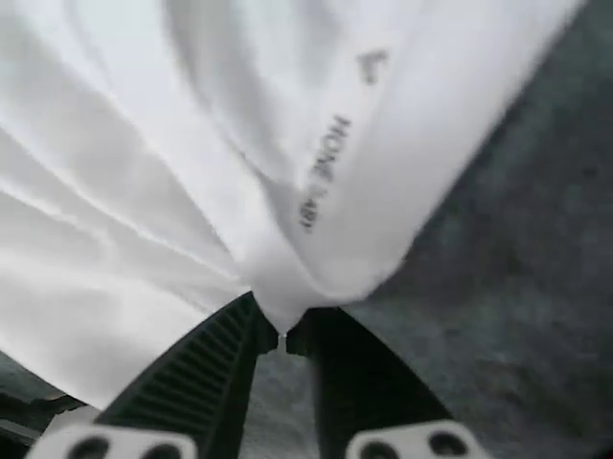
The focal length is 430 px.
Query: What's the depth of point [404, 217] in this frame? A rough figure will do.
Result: About 10 cm.
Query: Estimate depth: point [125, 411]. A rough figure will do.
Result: About 8 cm.
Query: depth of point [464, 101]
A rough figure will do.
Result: About 7 cm.
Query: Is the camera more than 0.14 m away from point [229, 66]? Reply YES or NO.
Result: NO.
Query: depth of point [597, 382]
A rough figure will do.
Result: About 12 cm.
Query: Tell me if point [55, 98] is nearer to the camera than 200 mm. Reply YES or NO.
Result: YES.
